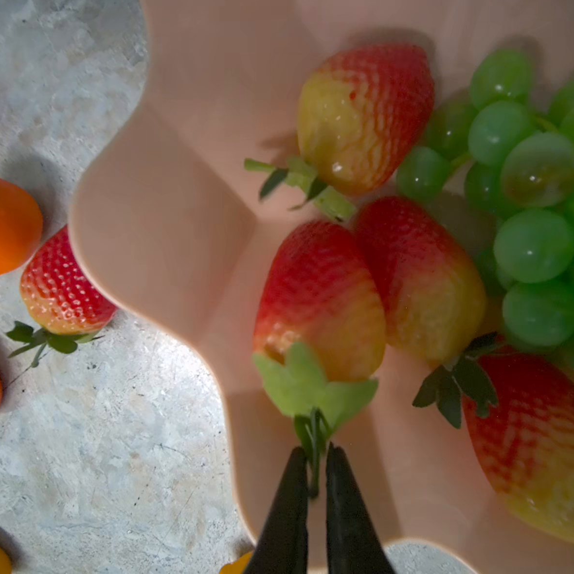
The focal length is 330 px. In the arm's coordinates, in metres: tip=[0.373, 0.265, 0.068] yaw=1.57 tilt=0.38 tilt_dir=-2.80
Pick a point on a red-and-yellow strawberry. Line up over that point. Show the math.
Red-and-yellow strawberry: pixel (560, 469)
Where the gripper would land: (312, 466)
Gap right in the image ≈ 0.067 m
Gap up in the image ≈ 0.005 m
Image right, in the arm's axes = (cos(yaw), sin(yaw)) = (cos(1.57), sin(1.57)) = (0.001, 1.000)
Image up, in the arm's axes = (-sin(yaw), cos(yaw)) = (-1.000, 0.001)
Move = gap right × image right + gap up × image up = 0.067 × (0.001, 1.000) + 0.005 × (-1.000, 0.001) = (-0.005, 0.067) m
Goal = tip + move = (0.373, 0.265) + (-0.005, 0.067) = (0.368, 0.332) m
Distance to move = √((-0.005)² + 0.067²) = 0.067 m
Lined up to begin with (within 0.02 m)? 0.067 ≥ 0.02, so no
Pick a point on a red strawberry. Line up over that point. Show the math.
Red strawberry: pixel (426, 277)
Where the gripper would land: (312, 466)
Gap right in the image ≈ 0.035 m
Gap up in the image ≈ 0.050 m
Image right, in the arm's axes = (cos(yaw), sin(yaw)) = (cos(1.57), sin(1.57)) = (0.001, 1.000)
Image up, in the arm's axes = (-sin(yaw), cos(yaw)) = (-1.000, 0.001)
Move = gap right × image right + gap up × image up = 0.035 × (0.001, 1.000) + 0.050 × (-1.000, 0.001) = (-0.050, 0.035) m
Goal = tip + move = (0.373, 0.265) + (-0.050, 0.035) = (0.323, 0.300) m
Distance to move = √((-0.050)² + 0.035²) = 0.061 m
Lined up to begin with (within 0.02 m)? 0.061 ≥ 0.02, so no
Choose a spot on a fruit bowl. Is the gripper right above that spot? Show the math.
Fruit bowl: pixel (173, 232)
Where the gripper would land: (312, 466)
Gap right in the image ≈ -0.046 m
Gap up in the image ≈ 0.063 m
Image right, in the arm's axes = (cos(yaw), sin(yaw)) = (cos(1.57), sin(1.57)) = (0.001, 1.000)
Image up, in the arm's axes = (-sin(yaw), cos(yaw)) = (-1.000, 0.001)
Move = gap right × image right + gap up × image up = -0.046 × (0.001, 1.000) + 0.063 × (-1.000, 0.001) = (-0.063, -0.046) m
Goal = tip + move = (0.373, 0.265) + (-0.063, -0.046) = (0.310, 0.219) m
Distance to move = √((-0.063)² + (-0.046)²) = 0.078 m
Lined up (within 0.02 m)? 0.078 ≥ 0.02, so no
